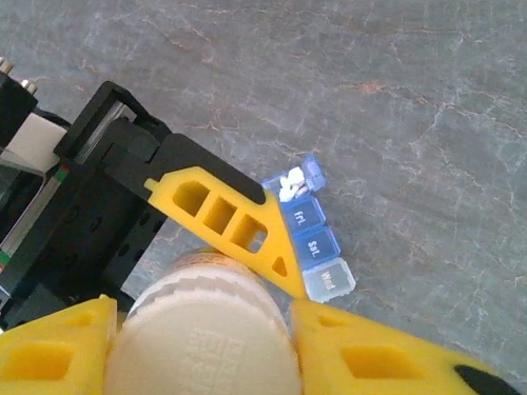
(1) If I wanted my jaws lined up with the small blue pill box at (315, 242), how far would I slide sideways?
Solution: 91 mm to the right
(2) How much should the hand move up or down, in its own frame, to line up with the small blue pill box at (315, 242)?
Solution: 140 mm down
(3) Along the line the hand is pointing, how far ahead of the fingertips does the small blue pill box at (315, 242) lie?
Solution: around 217 mm
